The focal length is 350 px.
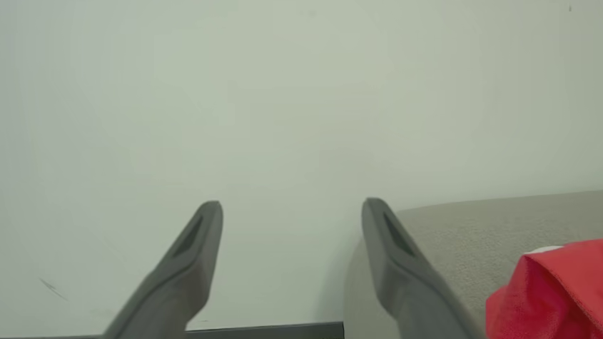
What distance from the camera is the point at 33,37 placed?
438 millimetres

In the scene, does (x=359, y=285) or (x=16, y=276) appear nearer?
(x=359, y=285)

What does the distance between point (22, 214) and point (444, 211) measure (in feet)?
2.147

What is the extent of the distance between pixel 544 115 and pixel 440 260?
294 mm

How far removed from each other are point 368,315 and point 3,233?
0.609m

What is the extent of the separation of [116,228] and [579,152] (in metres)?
0.730

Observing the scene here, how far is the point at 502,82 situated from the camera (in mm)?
499

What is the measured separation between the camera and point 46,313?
629 millimetres

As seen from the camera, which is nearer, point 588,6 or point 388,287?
point 388,287

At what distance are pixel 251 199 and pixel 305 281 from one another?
19.3cm

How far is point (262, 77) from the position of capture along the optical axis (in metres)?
0.478

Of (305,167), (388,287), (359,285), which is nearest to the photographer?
(388,287)

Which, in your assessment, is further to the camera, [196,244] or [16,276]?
[16,276]

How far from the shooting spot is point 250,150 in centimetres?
51.9

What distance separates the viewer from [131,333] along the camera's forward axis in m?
0.062

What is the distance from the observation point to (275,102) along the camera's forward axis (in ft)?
1.615

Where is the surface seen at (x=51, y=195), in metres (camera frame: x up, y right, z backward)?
(-0.041, -0.400, -0.532)

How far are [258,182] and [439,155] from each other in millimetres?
271

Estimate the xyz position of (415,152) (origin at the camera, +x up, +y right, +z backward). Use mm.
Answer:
(25, 168, -534)

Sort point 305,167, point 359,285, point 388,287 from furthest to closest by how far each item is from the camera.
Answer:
point 305,167 > point 359,285 > point 388,287

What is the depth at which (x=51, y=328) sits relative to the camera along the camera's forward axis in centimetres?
64.7

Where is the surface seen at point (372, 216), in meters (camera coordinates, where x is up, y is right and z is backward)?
(-0.013, 0.019, -0.096)

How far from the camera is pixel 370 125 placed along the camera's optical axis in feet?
1.687
